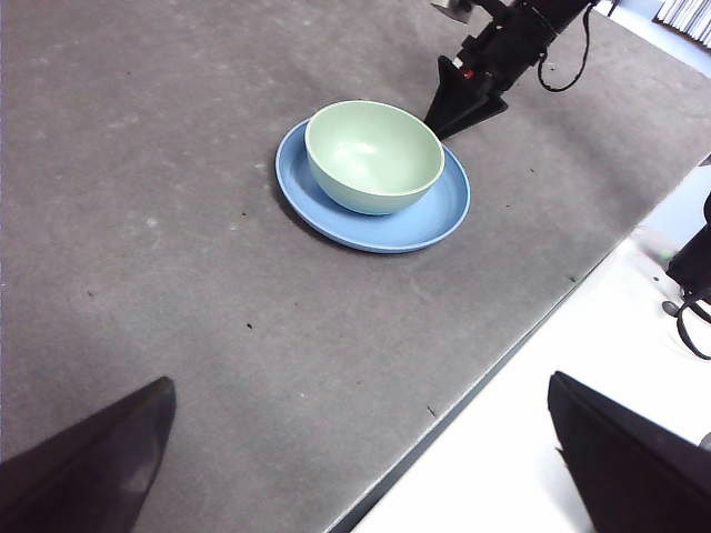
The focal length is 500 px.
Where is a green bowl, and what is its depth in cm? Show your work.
Position in the image: (376, 160)
Endpoints: (308, 157), (443, 157)
Span in pixels = 443 - 308 = 135 px
True span: about 13.4 cm
Distance = focal length * true span / span in pixels = 500 * 13.4 / 135 = 49.6 cm
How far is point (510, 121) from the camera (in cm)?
66.0
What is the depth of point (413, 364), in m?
0.412
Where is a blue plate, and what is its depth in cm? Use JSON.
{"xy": [413, 228], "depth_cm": 49.6}
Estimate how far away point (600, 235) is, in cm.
55.6
